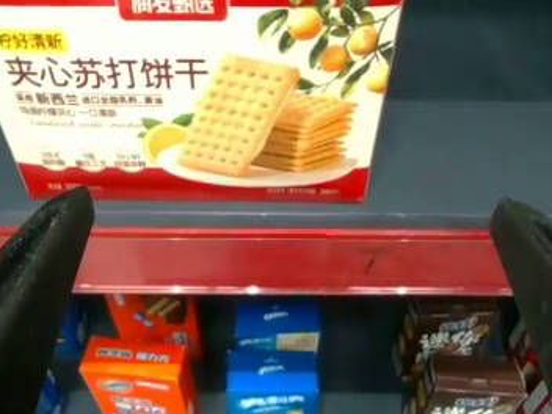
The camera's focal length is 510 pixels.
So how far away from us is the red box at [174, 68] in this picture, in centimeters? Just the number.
27.6

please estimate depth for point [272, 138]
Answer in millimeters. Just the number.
306

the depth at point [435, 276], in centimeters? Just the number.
33.3

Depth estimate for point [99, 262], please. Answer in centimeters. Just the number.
32.6

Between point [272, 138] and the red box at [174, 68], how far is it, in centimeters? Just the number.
6.9

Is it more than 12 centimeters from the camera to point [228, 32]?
Yes

